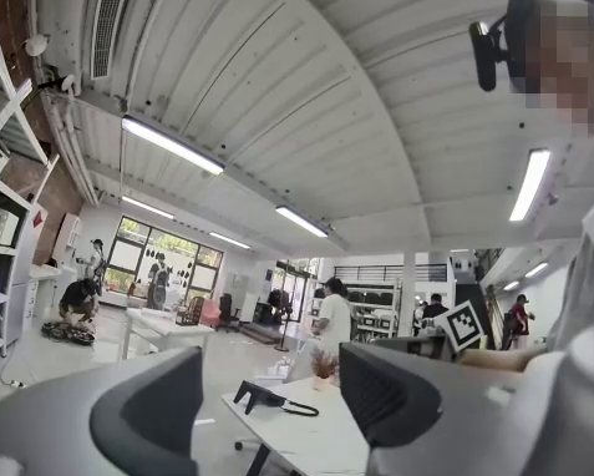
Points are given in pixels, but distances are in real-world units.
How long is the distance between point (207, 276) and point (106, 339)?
3328 millimetres

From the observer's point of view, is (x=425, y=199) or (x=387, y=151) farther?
(x=425, y=199)

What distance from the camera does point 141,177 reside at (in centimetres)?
293.0

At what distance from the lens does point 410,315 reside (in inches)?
125.33

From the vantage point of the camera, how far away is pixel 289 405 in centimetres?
66.8

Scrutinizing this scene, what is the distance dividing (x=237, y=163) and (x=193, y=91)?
1.132m

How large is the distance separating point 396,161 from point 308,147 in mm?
1027

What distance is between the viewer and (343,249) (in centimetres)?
454.5

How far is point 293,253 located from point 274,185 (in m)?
2.802

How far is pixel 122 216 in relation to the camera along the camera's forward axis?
3882 mm

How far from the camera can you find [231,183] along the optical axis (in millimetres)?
2963

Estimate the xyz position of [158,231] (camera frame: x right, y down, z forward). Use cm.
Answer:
(-391.1, -26.9, 451.1)

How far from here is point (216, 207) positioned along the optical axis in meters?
3.891

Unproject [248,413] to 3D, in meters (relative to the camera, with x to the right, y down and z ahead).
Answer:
(-0.171, 0.682, 0.535)

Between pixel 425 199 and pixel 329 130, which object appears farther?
pixel 425 199

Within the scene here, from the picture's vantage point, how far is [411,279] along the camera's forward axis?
3451 millimetres

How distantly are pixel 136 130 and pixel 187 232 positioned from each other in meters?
4.201

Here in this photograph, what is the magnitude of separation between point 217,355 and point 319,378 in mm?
2854

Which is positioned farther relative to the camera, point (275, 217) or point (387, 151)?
point (275, 217)

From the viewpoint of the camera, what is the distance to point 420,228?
3.294 m

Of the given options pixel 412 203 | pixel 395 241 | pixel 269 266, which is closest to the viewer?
pixel 412 203

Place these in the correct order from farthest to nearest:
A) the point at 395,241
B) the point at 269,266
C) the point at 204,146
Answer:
1. the point at 269,266
2. the point at 395,241
3. the point at 204,146

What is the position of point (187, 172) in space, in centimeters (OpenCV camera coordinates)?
(-178.6, -113.0, 274.4)
